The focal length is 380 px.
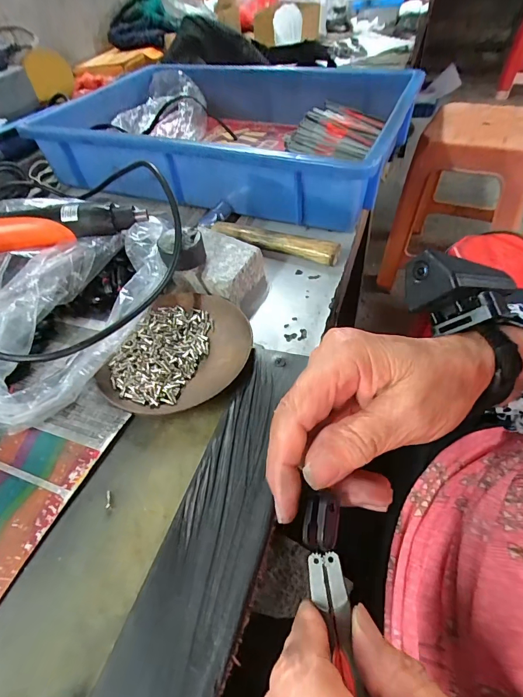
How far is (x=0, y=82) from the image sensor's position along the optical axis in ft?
1.823

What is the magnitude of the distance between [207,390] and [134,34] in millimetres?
846

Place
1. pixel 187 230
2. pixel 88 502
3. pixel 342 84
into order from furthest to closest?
pixel 342 84
pixel 187 230
pixel 88 502

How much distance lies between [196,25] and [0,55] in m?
0.297

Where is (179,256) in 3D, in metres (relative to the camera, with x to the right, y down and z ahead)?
(-0.066, -0.074, 0.307)

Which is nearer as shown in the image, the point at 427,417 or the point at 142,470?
the point at 427,417

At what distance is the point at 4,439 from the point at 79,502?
3.17 inches

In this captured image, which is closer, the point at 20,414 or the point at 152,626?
the point at 152,626

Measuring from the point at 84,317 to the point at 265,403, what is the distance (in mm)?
188

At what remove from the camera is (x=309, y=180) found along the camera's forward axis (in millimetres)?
353

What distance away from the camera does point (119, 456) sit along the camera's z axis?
0.244 meters

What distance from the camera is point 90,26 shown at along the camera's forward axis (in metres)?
0.749

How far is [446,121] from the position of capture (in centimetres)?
101.2

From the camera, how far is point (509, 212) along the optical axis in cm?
101.1

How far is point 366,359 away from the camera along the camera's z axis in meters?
0.170

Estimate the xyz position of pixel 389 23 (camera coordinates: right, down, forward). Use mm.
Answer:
(345, -879, 1035)

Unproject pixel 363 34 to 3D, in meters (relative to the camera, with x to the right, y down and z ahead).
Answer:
(0.262, -0.808, 0.984)

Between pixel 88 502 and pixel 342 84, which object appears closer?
pixel 88 502

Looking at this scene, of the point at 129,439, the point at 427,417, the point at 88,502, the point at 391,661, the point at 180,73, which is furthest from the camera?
the point at 180,73

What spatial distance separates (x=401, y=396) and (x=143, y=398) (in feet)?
0.551

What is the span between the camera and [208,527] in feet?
0.669

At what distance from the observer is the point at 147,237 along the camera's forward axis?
340 millimetres
